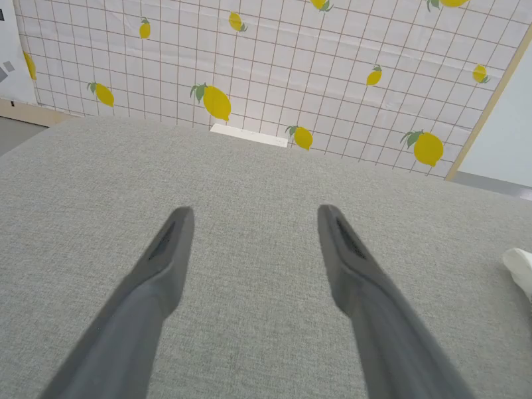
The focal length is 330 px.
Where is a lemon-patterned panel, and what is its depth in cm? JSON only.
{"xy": [284, 44], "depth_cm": 81.4}
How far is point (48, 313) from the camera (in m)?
0.197
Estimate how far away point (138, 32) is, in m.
0.860
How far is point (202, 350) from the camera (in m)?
0.189
